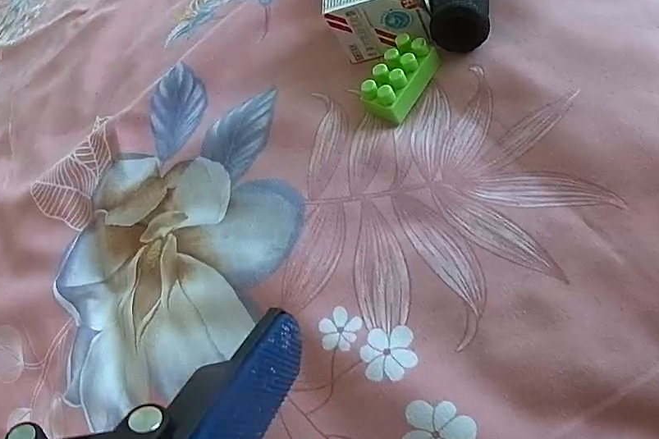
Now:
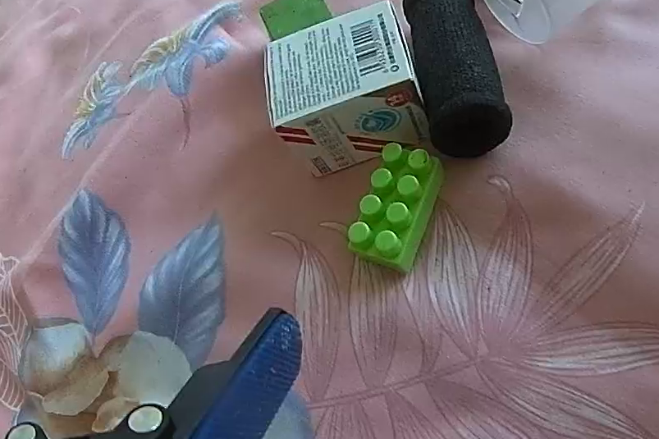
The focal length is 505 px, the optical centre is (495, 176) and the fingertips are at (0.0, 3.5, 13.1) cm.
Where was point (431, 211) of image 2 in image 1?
[425, 86]
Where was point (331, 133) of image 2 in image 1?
[364, 25]
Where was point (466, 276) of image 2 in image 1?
[440, 130]
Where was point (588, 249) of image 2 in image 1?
[530, 117]
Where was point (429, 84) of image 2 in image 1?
out of view
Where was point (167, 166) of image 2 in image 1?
[246, 51]
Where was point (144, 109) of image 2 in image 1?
[236, 12]
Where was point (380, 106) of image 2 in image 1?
[397, 7]
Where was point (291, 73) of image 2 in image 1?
out of view
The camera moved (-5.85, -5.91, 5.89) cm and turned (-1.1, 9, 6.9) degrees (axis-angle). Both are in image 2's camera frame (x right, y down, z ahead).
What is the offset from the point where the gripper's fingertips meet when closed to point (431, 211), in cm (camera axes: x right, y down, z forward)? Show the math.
In image 1: (425, 86)
Lens distortion: small
Corrected for the turn = (425, 86) rotated by (1.1, -9, -6.9) degrees = (330, 87)
Shift in y = 87 - 211 = -124 px
Pixels from centre = 87 - 176 = -89 px
Depth = (focal length * move down - pixels from centre * move ahead) / shift = (505 * (-5.91) - (-89) * 5.89) / (-124) = (-2984.55 - (-524.21)) / (-124) = -2460.34 / (-124) = 19.8 cm
Right of the camera = (x - centre x) * depth / focal length = (431 - 495) * 19.8 / 505 = -2.5 cm
Down from the camera = (y - centre y) * depth / focal length = (211 - 176) * 19.8 / 505 = 1.4 cm
From the fingertips = (right, down, depth) - fingertips = (-2.5, 1.4, 19.8) - (0.0, 3.5, 13.1) = (-2.5, -2.1, 6.7) cm
Between the fingers? no
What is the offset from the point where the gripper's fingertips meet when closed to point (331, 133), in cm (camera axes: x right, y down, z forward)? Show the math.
In image 1: (364, 25)
Lens distortion: too large to triangulate
Depth ~ 18.1 cm
Right of the camera ~ -6.1 cm
Down from the camera ~ -1.6 cm
From the fingertips = (right, down, depth) - fingertips = (-6.1, -1.6, 18.1) - (0.0, 3.5, 13.1) = (-6.1, -5.1, 5.0) cm
Between the fingers? no
